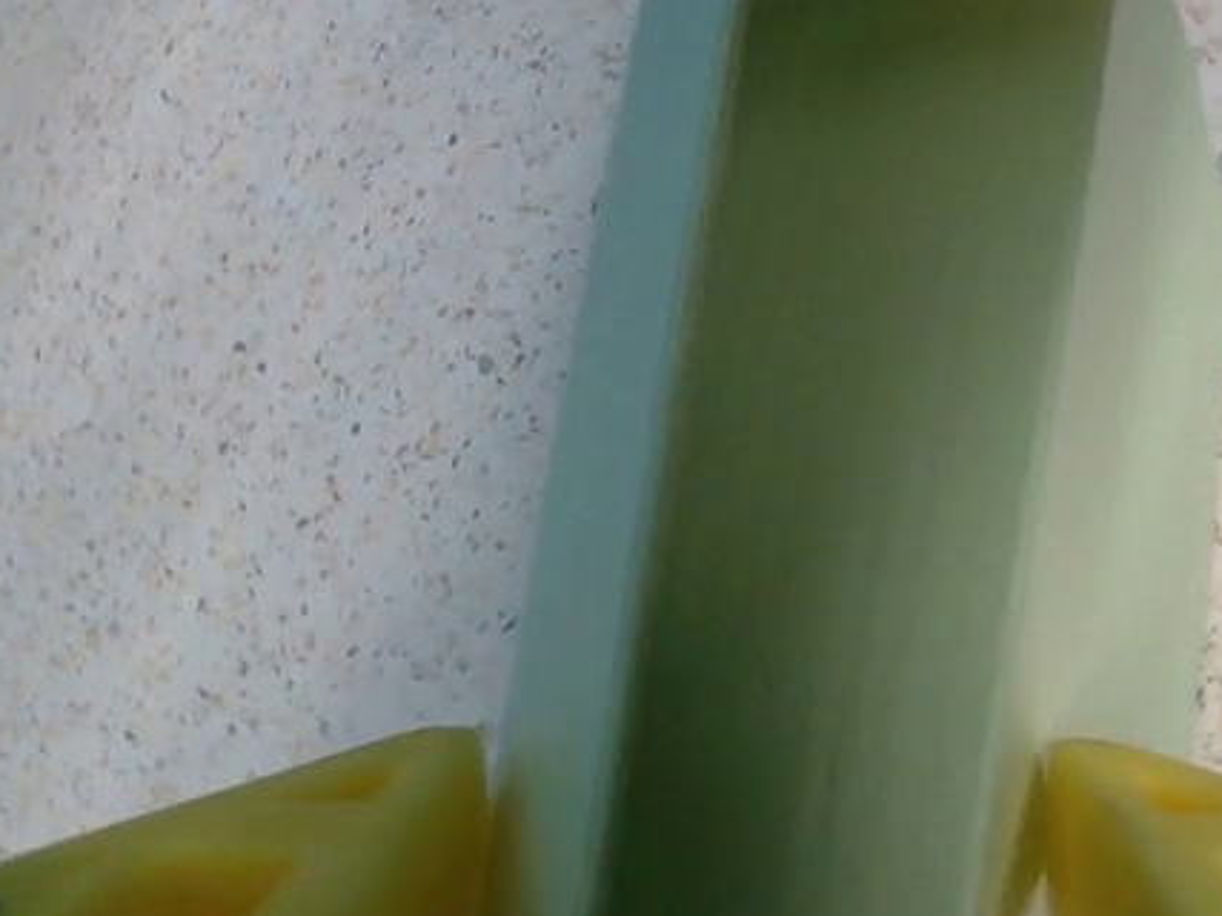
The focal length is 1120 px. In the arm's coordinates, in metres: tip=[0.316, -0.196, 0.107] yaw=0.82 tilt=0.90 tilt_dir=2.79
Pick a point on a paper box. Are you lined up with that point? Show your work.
Paper box: pixel (894, 416)
Going straight down, the gripper lands at: (764, 794)
Gap right in the picture ≈ 0.021 m
Gap up in the picture ≈ 0.025 m
Picture right, in the arm's axes = (cos(yaw), sin(yaw)) = (cos(0.82), sin(0.82)) = (0.682, 0.731)
Picture up, in the arm's axes = (-sin(yaw), cos(yaw)) = (-0.731, 0.682)
Move = gap right × picture right + gap up × picture up = 0.021 × (0.682, 0.731) + 0.025 × (-0.731, 0.682) = (-0.004, 0.032) m
Target = tip + move = (0.316, -0.196) + (-0.004, 0.032) = (0.312, -0.164) m
Distance to move = √((-0.004)² + 0.032²) = 0.032 m
Lined up (within 0.02 m)? 0.032 ≥ 0.02, so no
